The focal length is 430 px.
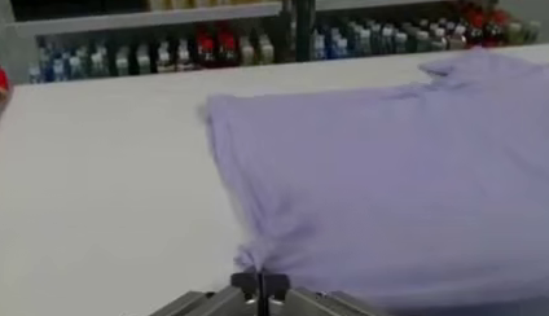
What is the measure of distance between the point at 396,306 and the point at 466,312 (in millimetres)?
55

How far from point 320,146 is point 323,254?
0.581 ft

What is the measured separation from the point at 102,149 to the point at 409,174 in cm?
34.5

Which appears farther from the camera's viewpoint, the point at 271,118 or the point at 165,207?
the point at 271,118

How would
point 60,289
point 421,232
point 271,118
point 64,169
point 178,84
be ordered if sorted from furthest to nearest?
1. point 178,84
2. point 271,118
3. point 64,169
4. point 421,232
5. point 60,289

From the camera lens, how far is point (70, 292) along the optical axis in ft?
1.029

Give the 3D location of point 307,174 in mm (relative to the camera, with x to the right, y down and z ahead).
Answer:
(33, 17, 445)

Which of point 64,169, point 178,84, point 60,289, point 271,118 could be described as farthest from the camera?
point 178,84

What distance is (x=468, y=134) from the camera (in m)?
0.516

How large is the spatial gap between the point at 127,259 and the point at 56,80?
4.176ft

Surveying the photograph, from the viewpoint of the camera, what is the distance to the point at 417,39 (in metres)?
1.592

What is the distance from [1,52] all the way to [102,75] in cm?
31.2

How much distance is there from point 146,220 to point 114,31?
1.409m

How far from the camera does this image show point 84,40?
5.132 ft

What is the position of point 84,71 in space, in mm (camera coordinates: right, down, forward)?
(-647, -293, 1410)

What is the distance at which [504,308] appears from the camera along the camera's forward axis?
0.315m

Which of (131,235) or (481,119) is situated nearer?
(131,235)

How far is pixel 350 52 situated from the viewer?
1.582 meters

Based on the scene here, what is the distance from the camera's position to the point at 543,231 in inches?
14.74

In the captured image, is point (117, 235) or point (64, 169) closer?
point (117, 235)

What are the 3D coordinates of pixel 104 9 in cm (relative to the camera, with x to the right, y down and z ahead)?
(-54.4, -47.2, 133.0)

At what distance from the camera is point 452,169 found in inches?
17.91

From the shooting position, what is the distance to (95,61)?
139.8 cm
